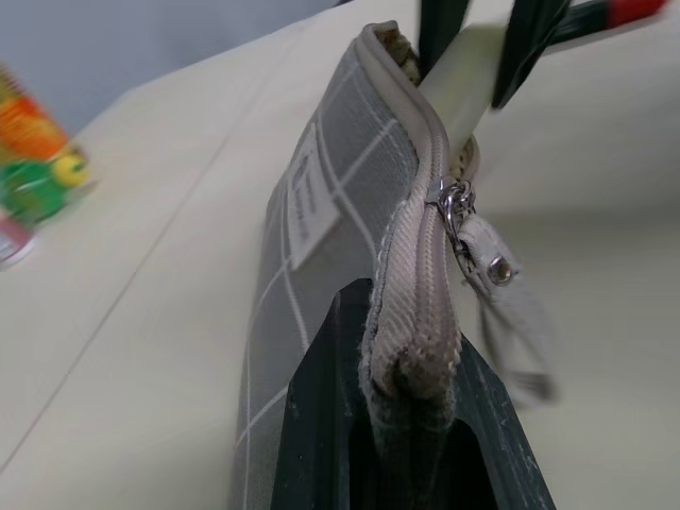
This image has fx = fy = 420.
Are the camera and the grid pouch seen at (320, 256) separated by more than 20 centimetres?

no

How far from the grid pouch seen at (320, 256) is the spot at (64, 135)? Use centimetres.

I get 49.8 centimetres.

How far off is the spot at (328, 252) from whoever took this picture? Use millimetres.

The depth is 127 millimetres.

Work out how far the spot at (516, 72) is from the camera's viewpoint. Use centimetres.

It's 12.8 centimetres away.

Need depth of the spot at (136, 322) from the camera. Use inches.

9.7 inches from the camera.

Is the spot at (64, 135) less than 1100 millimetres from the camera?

yes

